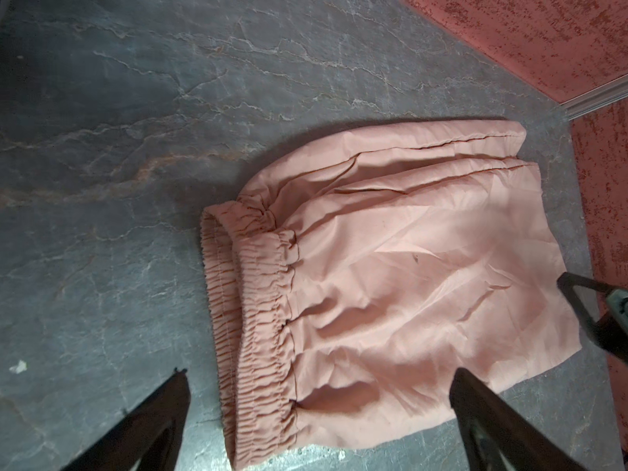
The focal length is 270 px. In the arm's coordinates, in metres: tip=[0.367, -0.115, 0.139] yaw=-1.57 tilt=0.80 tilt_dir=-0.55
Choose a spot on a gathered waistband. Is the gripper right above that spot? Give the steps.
Gathered waistband: pixel (252, 326)
Going straight down, the gripper lands at: (253, 345)
Gap right in the image ≈ -0.002 m
Gap up in the image ≈ 0.010 m
Image right, in the arm's axes = (cos(yaw), sin(yaw)) = (cos(-1.57), sin(-1.57)) = (0.001, -1.000)
Image up, in the arm's axes = (-sin(yaw), cos(yaw)) = (1.000, 0.001)
Move = gap right × image right + gap up × image up = -0.002 × (0.001, -1.000) + 0.010 × (1.000, 0.001) = (0.010, 0.002) m
Goal = tip + move = (0.367, -0.115) + (0.010, 0.002) = (0.377, -0.113) m
Distance to move = √(0.010² + 0.002²) = 0.010 m
Lined up (within 0.02 m)? 0.010 < 0.02, so yes
